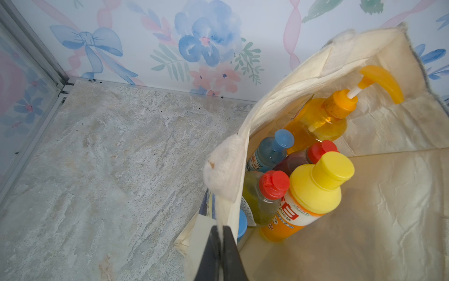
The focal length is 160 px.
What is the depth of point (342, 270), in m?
0.233
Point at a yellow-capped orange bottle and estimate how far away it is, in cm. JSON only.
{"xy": [318, 123], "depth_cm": 24.5}
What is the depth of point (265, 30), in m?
0.354
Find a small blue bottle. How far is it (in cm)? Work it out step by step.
Position in the image: (270, 153)
Endpoints: (260, 143), (279, 162)
Span in the image = sqrt((279 - 260)^2 + (162 - 143)^2) = 27 px
Actual span: about 4.5 cm
Distance = focal length * actual span / span in the image = 160 * 4.5 / 27 = 26.7 cm
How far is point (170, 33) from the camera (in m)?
0.353
